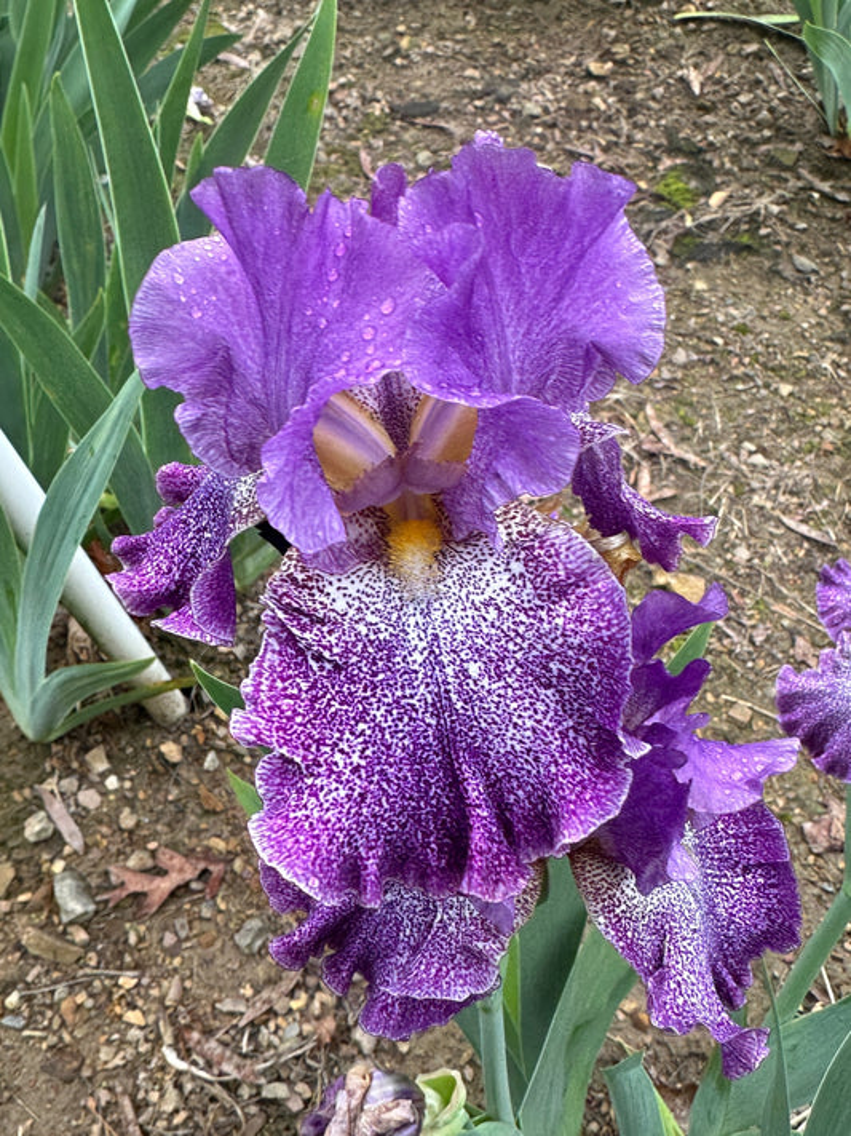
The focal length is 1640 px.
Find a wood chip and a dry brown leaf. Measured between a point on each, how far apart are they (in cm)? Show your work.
Wood chip: pixel (63, 820), depth ≈ 67.3 cm
Dry brown leaf: pixel (163, 882), depth ≈ 65.8 cm
Difference in the image plane ≈ 4.9 cm
Depth difference = 67.3 − 65.8 = 1.5 cm
Total distance = √(difference in the image plane² + depth difference²) = √(4.9² + 1.5²) = 5.1 cm
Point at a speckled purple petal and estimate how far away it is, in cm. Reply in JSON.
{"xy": [439, 716], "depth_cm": 36.1}
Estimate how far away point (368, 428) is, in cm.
38.3
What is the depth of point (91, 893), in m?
0.655
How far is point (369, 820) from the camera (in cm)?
35.8
